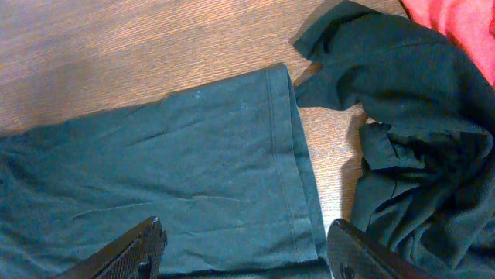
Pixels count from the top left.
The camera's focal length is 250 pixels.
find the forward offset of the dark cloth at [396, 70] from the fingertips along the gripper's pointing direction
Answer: approximately 190 mm
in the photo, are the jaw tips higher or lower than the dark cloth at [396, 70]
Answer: lower
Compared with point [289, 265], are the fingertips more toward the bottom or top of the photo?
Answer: top
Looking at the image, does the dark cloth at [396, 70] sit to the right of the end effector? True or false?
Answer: true
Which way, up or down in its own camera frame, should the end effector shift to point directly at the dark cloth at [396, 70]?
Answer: up
